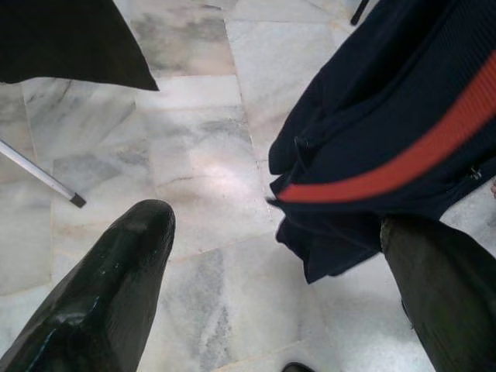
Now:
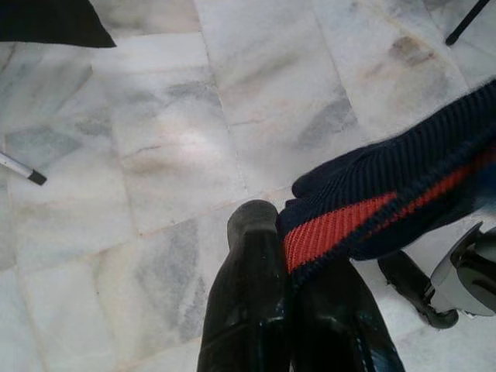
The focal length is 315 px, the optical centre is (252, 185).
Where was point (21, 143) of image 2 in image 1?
[66, 168]
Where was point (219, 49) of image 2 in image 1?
[252, 91]
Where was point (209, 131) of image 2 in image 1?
[239, 165]
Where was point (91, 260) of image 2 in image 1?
hidden
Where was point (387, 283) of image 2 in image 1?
[412, 326]
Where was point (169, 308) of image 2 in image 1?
[191, 336]
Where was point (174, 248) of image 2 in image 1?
[200, 276]
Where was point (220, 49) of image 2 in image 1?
[253, 91]
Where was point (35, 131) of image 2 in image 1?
[80, 158]
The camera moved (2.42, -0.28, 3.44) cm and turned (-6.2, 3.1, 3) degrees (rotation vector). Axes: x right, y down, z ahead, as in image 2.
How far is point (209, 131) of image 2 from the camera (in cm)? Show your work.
In image 1: (239, 165)
Lens distortion: small
Corrected for the turn = (239, 165) rotated by (6.2, -3.1, -3) degrees = (220, 131)
Disparity in x = 220 − 209 = 11 px
Pixels from centre = 220 − 252 = -32 px
Depth = (focal length × move right − pixels from centre × move ahead) ÷ disparity = (315 × 2.42 − (-32) × 3.44) ÷ 11 = (762.3 − (-110.08)) ÷ 11 = 872.38 ÷ 11 = 79.3 cm
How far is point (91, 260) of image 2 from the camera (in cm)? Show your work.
In image 1: hidden, so can't triangulate
Depth ≈ 70.8 cm
